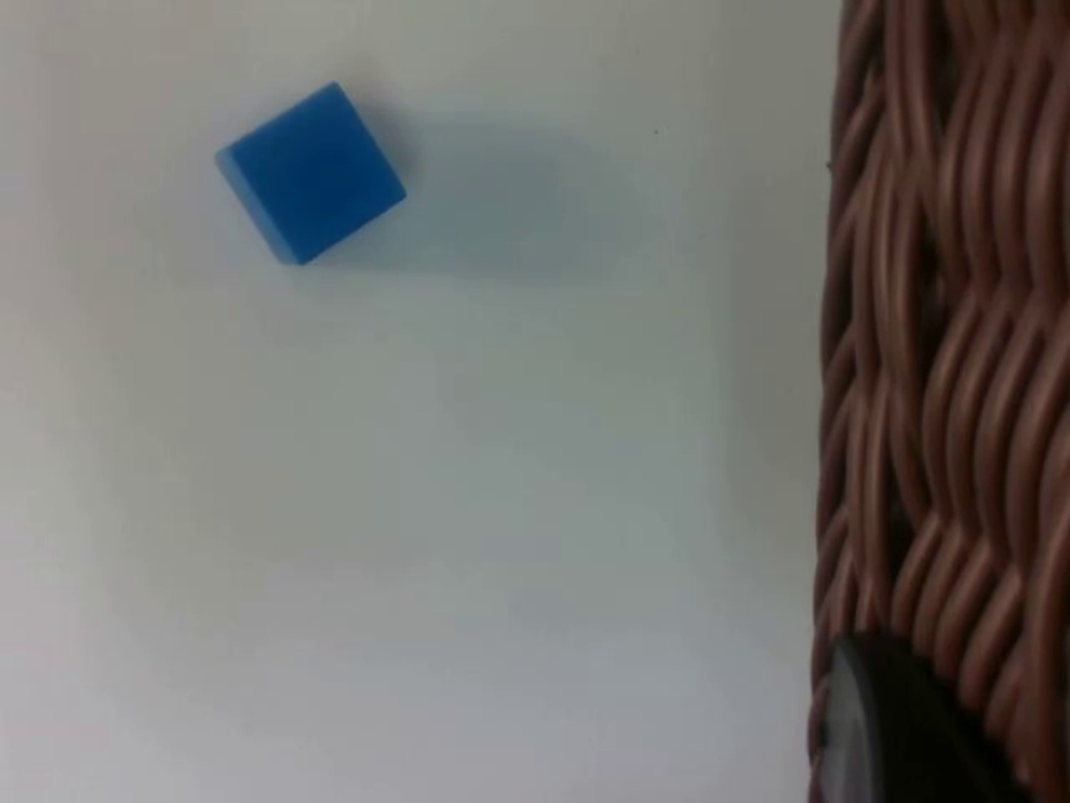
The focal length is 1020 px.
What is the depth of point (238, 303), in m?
0.257
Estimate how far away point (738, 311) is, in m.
0.313
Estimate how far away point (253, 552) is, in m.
0.266
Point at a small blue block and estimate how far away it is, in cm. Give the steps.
Position in the image: (310, 174)
Opposite edges: (250, 215), (371, 137)
Size in the image = sqrt((371 - 250)**2 + (215 - 137)**2) = 144 px
Real size ~ 3.4 cm
Depth = focal length * real size / size in the image = 1020 * 3.4 / 144 = 24.1 cm
